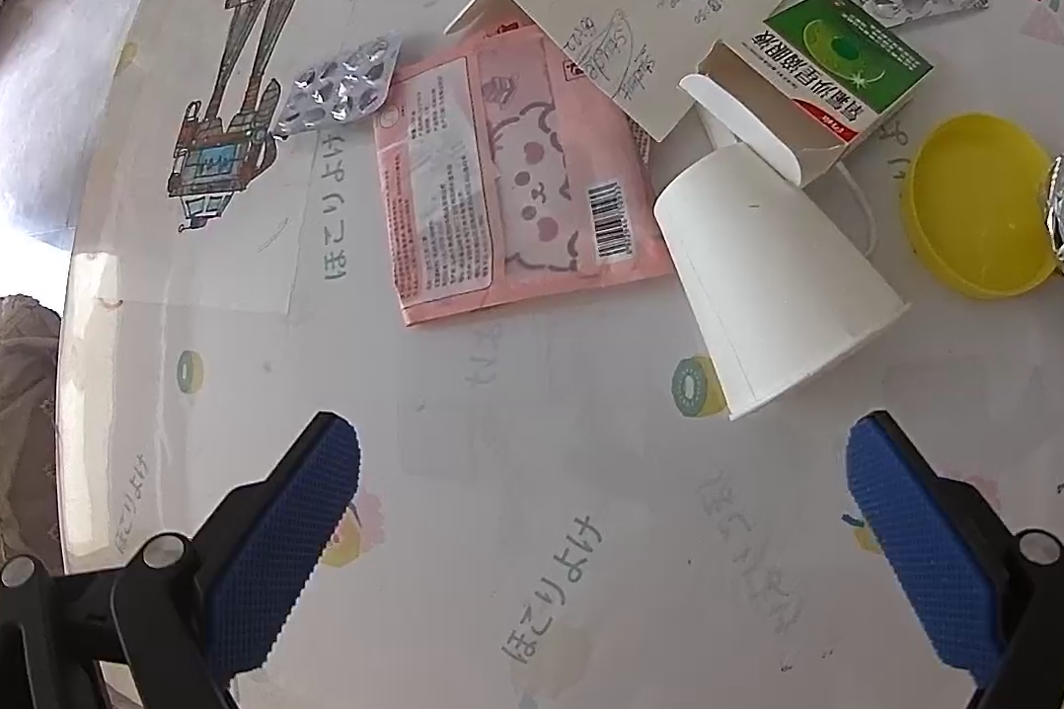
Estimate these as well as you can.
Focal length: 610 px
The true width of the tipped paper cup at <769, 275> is 6 centimetres.
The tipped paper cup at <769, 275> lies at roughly 19 centimetres from the camera.
